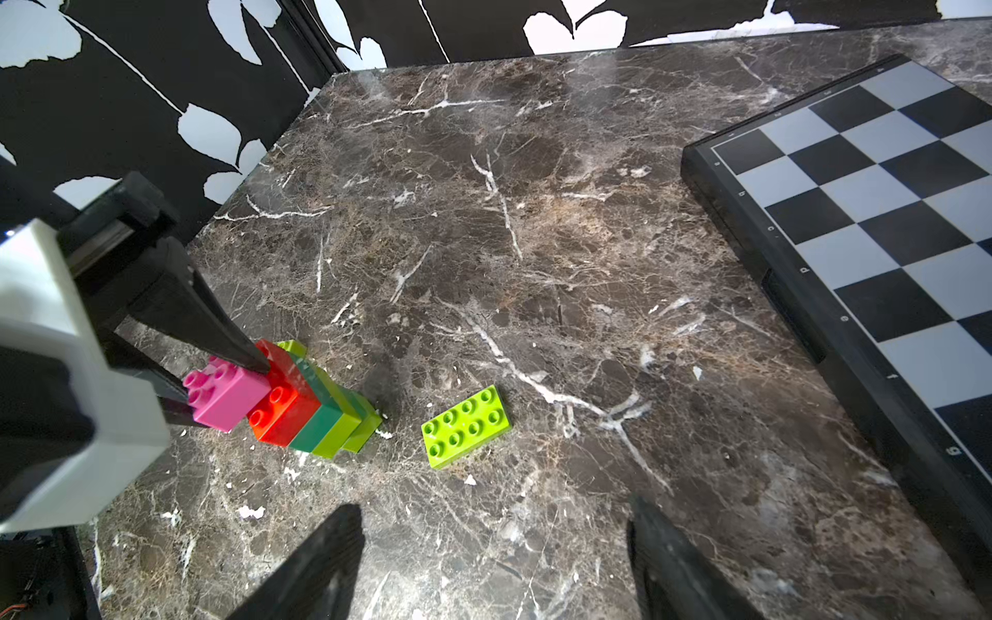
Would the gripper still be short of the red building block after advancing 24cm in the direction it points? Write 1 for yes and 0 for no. 0
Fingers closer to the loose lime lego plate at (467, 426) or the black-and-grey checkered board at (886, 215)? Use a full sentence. Of the two candidates, the black-and-grey checkered board and the loose lime lego plate, the one nearest the TCP is the loose lime lego plate.
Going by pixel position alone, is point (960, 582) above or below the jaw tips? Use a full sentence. In the photo, point (960, 582) is below the jaw tips.
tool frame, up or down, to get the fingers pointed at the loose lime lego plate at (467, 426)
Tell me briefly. You'd move down.
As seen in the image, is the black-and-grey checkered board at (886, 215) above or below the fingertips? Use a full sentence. The black-and-grey checkered board at (886, 215) appears above the fingertips in the image.
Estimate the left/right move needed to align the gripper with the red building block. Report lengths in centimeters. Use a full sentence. For the fingers to line up with the red building block, the hand should shift 11.7cm left.
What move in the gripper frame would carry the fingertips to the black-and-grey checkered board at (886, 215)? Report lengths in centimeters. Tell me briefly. Move 22.1cm right, 4.9cm up and 13.9cm forward.
